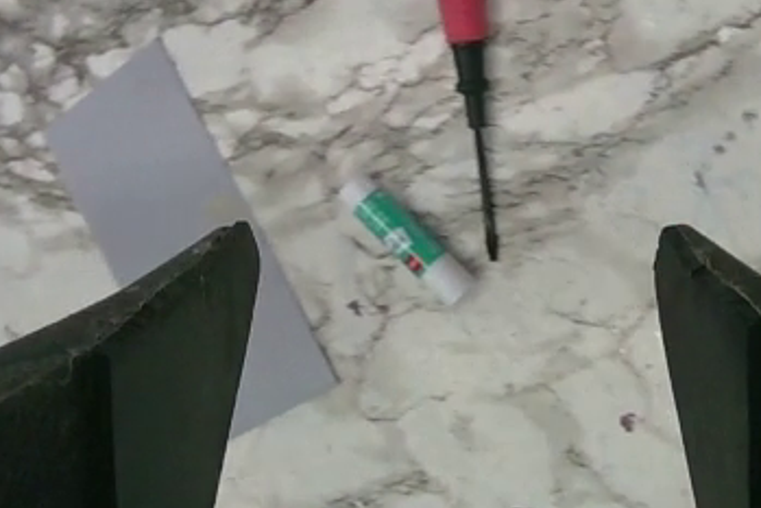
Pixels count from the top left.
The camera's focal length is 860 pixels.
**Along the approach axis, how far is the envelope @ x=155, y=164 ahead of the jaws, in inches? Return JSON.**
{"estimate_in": 9.0}

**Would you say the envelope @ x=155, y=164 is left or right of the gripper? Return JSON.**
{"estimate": "left"}

